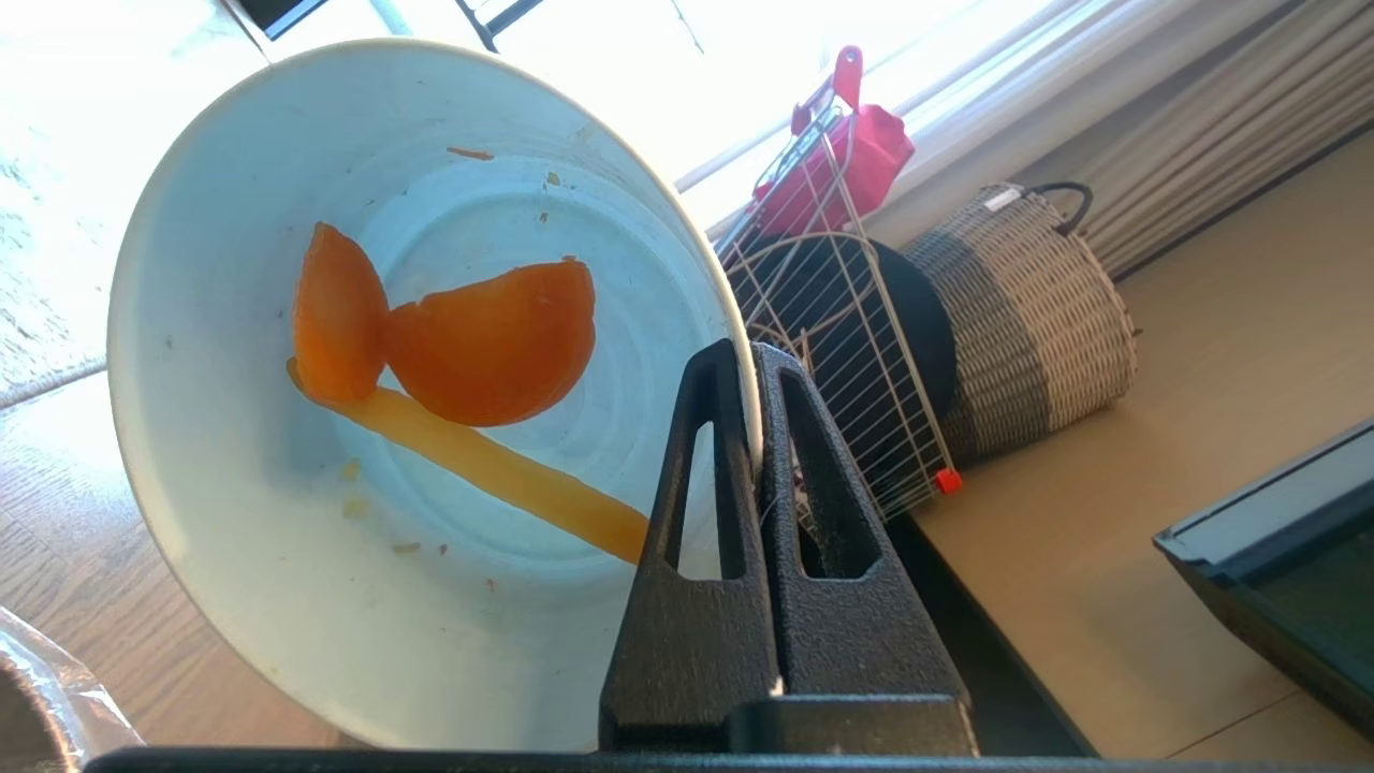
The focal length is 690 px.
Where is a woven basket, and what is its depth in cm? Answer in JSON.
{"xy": [1042, 325], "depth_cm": 97.7}
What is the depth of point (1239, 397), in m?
0.926
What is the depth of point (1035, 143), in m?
1.103
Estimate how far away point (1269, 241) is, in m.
1.095
